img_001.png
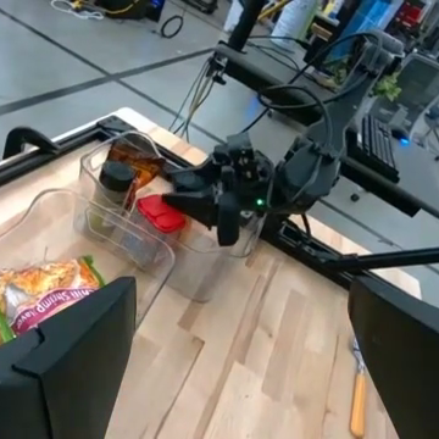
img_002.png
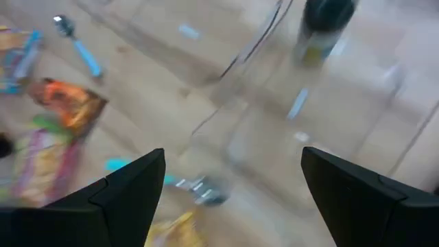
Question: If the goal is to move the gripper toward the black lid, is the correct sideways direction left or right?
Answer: right

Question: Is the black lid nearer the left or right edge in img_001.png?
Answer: left

